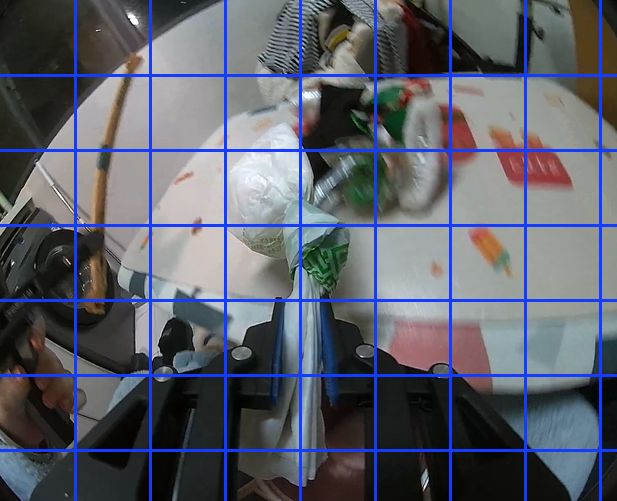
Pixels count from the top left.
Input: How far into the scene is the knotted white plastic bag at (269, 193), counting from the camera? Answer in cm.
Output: approximately 15.2 cm
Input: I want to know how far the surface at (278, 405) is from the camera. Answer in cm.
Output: approximately 7.6 cm
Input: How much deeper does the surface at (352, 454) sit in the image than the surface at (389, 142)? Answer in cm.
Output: approximately 9.1 cm
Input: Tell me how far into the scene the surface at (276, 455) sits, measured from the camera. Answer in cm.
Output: approximately 7.2 cm
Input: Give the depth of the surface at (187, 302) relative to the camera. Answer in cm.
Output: approximately 28.8 cm
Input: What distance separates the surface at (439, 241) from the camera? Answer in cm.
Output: approximately 19.9 cm
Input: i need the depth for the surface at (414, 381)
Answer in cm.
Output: approximately 6.8 cm
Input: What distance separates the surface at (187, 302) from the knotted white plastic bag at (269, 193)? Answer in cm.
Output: approximately 21.3 cm
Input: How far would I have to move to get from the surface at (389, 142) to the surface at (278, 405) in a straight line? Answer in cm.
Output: approximately 30.2 cm
